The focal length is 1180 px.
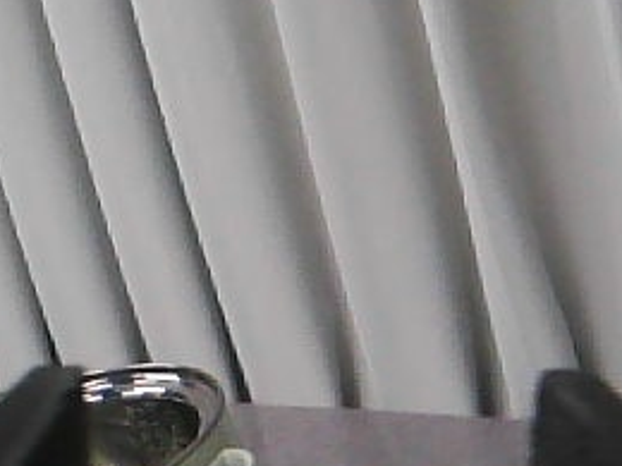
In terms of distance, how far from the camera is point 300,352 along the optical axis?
1.022 metres

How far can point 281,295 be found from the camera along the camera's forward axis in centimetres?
101.2

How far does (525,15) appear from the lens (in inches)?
31.23

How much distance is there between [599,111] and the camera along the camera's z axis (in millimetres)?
786

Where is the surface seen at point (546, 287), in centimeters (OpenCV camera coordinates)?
(17.0, 4.0, 85.6)

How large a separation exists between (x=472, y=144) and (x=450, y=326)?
0.546 ft

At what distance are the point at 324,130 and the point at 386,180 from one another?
0.201 ft

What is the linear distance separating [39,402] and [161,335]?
3.368 ft

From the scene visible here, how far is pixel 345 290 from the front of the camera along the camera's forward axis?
966 millimetres

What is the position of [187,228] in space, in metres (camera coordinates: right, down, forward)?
(-0.109, -0.004, 1.053)

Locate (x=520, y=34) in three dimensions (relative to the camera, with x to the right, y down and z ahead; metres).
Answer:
(0.143, -0.136, 0.801)

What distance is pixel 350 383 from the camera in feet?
3.357

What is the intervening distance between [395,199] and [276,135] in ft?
0.415

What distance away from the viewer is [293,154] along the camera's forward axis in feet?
3.188

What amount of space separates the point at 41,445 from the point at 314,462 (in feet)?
2.797

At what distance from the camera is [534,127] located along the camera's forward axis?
827 mm

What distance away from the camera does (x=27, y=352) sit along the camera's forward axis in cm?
122.7

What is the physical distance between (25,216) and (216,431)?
55.7 centimetres
